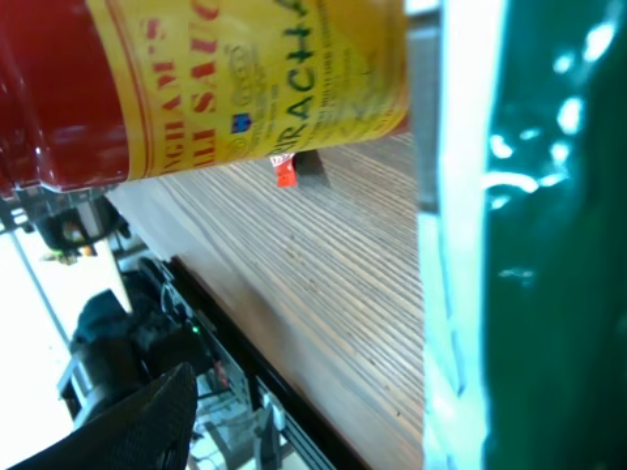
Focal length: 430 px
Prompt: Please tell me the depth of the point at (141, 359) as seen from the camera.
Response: Around 18.5 in.

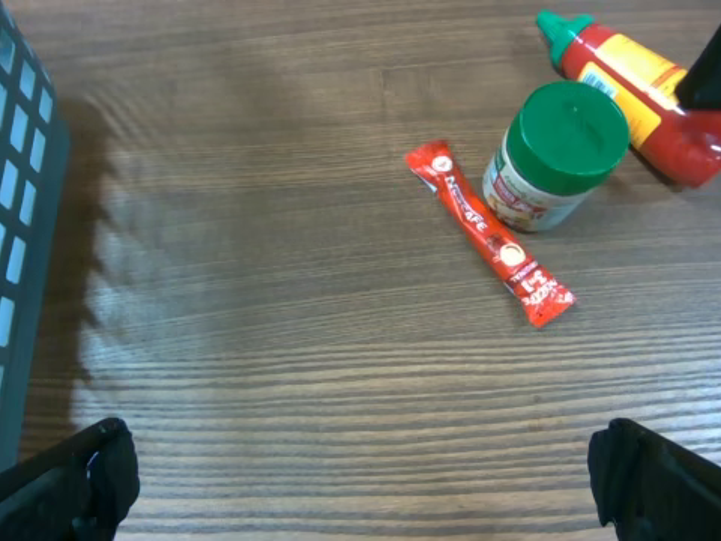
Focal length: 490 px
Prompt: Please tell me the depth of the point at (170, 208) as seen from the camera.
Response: Around 13.9 in.

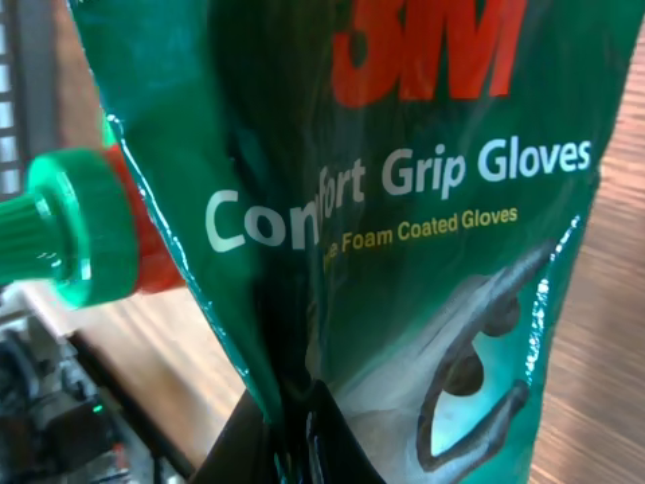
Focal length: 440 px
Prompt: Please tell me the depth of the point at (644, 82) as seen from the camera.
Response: Around 5.8 in.

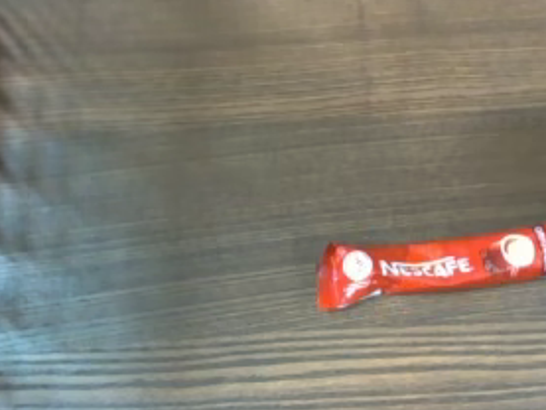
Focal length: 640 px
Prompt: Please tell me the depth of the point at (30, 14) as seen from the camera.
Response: Around 15.7 in.

